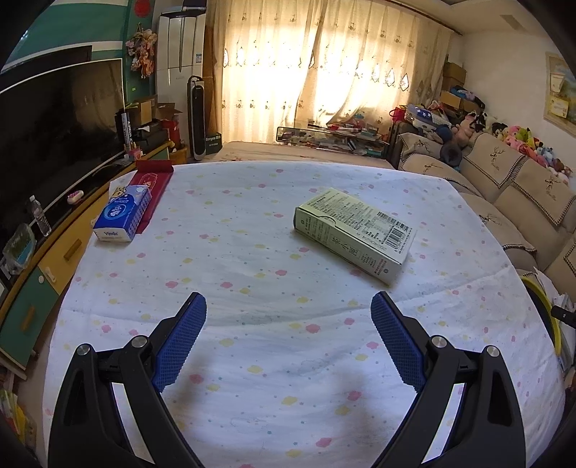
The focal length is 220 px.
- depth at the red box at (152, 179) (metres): 0.27
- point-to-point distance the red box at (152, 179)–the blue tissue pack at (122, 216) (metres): 0.09
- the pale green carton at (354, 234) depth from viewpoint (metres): 0.19
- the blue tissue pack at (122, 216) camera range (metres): 0.19
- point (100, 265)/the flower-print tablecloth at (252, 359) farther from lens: point (100, 265)
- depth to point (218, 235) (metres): 0.22
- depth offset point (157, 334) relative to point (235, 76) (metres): -1.97
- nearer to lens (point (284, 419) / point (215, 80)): point (284, 419)
